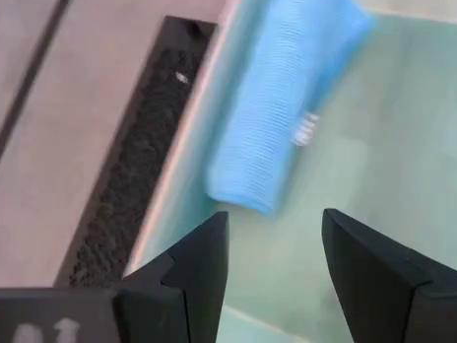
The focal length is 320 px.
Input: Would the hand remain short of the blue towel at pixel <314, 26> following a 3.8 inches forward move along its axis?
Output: yes
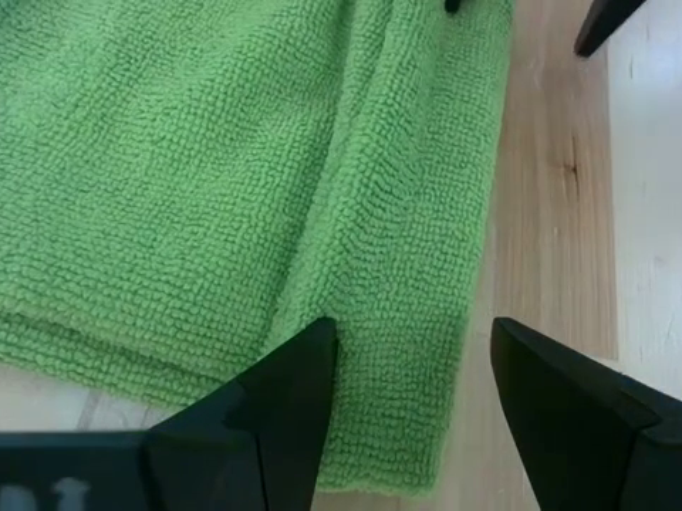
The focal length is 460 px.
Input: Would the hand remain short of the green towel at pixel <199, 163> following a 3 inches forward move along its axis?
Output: no
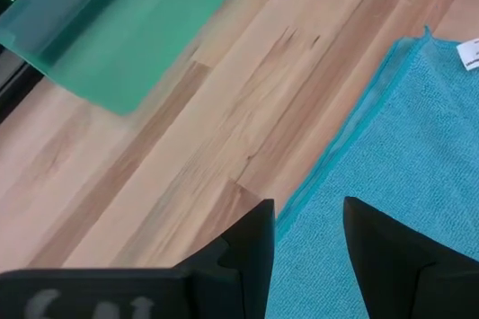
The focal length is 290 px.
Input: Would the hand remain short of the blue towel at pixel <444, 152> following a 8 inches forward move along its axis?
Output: no
